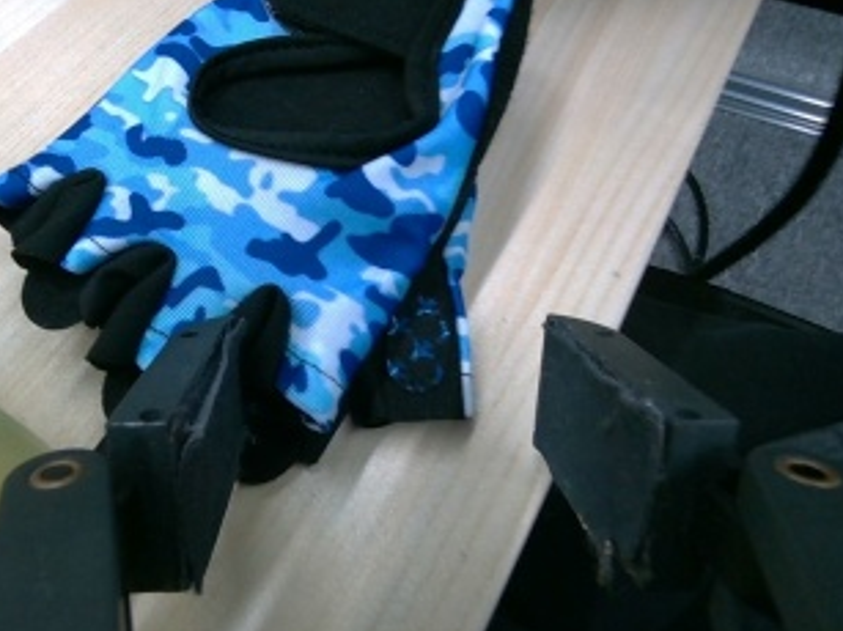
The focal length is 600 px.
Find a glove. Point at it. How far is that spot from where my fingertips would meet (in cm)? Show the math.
Where the fingertips would meet: at (394, 355), depth ~ 11.4 cm
Glove: at (264, 165), depth ~ 12.0 cm
Ahead = object depth - fingertip depth = 12.0 - 11.4 = 0.6 cm
Right of the fingertips ~ -2.5 cm
Down from the fingertips ~ -3.8 cm
Straight-line distance = sqrt(ahead**2 + right**2 + down**2) = sqrt(0.6**2 + (-2.5)**2 + (-3.8)**2) = 4.6 cm
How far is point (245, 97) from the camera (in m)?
0.13
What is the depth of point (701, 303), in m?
0.32
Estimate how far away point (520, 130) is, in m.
0.16
